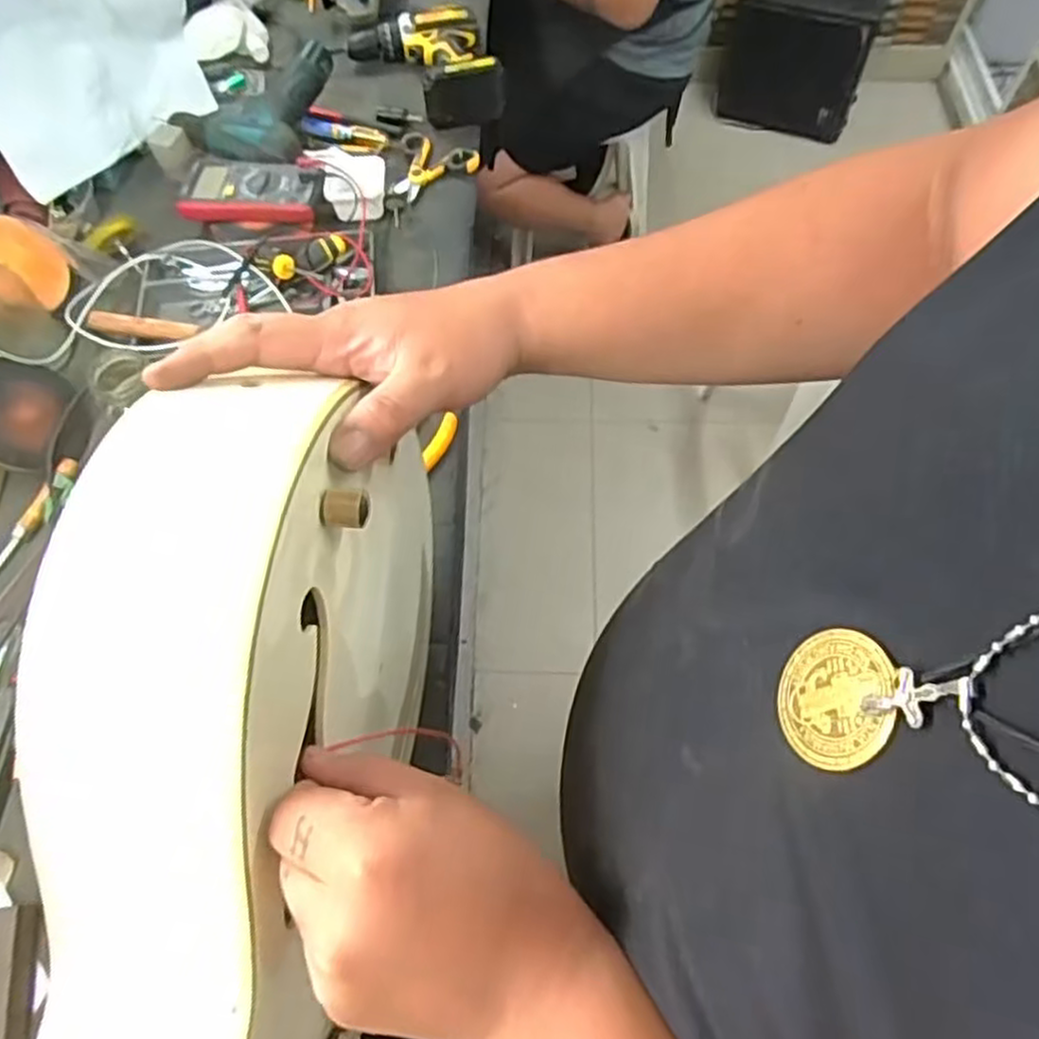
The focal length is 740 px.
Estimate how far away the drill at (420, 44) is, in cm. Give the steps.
Endpoints: (351, 60), (498, 60)
True size ≈ 21.0 cm
Size in pixels = 498 - 351 = 147 px
Distance = focal length × true size / size in pixels = 740 × 21.0 / 147 = 105.7 cm
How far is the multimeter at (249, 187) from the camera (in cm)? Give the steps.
Endpoints: (180, 191), (322, 192)
True size ≈ 17.7 cm
Size in pixels = √((322 - 180)² + (192 - 191)²) = 142 px
Distance = focal length × true size / size in pixels = 740 × 17.7 / 142 = 92.2 cm
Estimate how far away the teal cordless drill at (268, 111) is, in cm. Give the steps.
Endpoints: (202, 147), (331, 53)
True size ≈ 21.1 cm
Size in pixels = √((331 - 202)² + (147 - 53)²) = 160 px
Distance = focal length × true size / size in pixels = 740 × 21.1 / 160 = 97.6 cm
